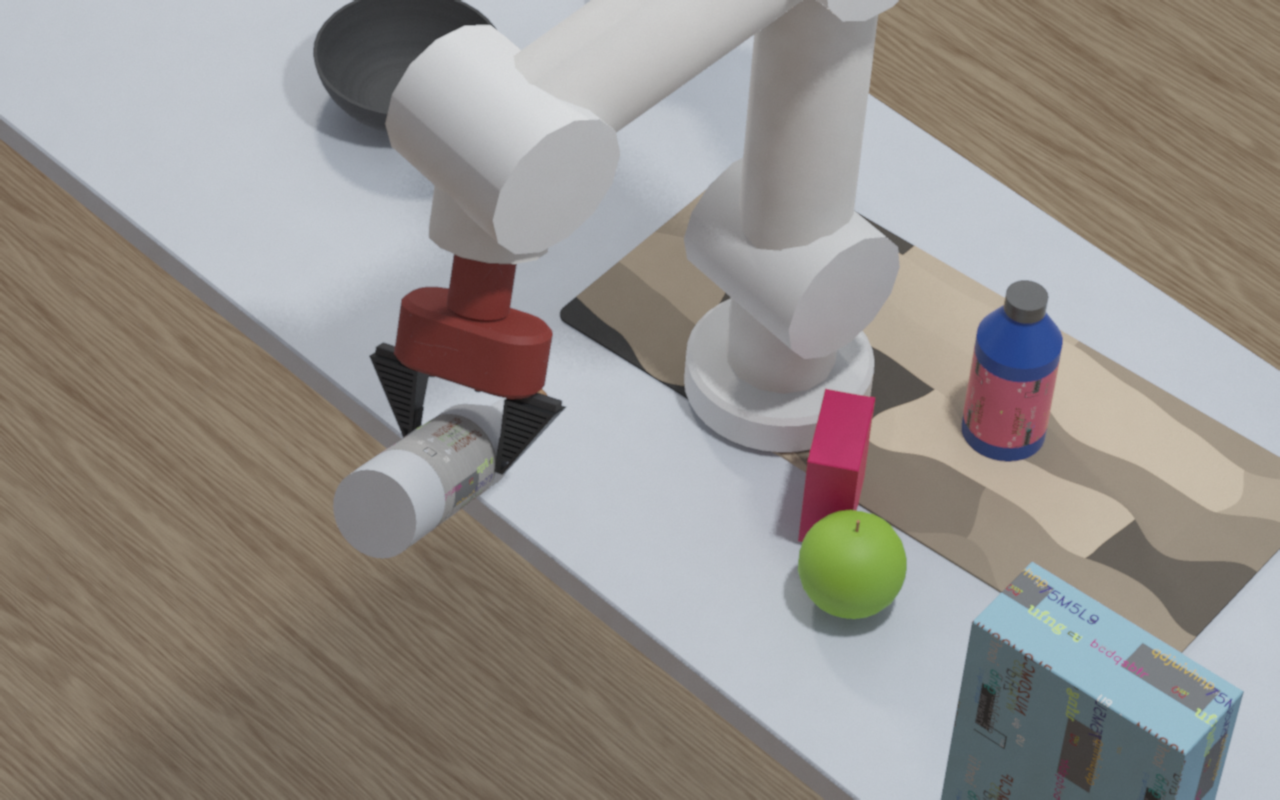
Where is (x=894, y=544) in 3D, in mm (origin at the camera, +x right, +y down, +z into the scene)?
(173, 98, 2486)

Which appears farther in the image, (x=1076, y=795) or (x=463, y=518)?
(x=463, y=518)

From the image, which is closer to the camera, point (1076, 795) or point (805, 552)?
point (1076, 795)

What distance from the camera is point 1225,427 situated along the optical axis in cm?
265.5

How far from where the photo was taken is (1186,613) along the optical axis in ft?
8.305

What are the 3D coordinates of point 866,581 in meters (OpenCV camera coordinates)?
(0.153, 0.122, 2.471)

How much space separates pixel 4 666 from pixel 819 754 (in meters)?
1.281

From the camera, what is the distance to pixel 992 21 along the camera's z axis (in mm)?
4208

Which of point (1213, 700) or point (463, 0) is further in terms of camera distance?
point (463, 0)

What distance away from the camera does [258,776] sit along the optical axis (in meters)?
3.415

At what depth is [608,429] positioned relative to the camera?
262.8 centimetres

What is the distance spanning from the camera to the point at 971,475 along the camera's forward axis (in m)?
2.611

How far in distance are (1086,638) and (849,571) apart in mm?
274

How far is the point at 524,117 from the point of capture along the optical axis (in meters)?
2.288

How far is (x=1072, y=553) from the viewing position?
8.413ft

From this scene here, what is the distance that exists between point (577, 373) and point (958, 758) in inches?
19.18

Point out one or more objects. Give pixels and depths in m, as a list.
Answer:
- box (836,457): 2.502 m

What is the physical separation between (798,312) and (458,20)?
50.3 centimetres
